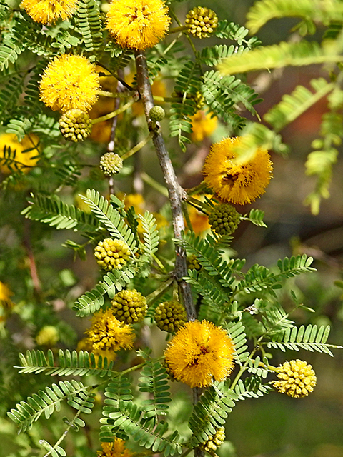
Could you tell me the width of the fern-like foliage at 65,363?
0.5 cm.
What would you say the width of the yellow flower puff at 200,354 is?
1.1 cm.
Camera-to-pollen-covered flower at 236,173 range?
12.7 cm.
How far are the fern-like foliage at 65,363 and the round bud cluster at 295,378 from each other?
4.0 cm.
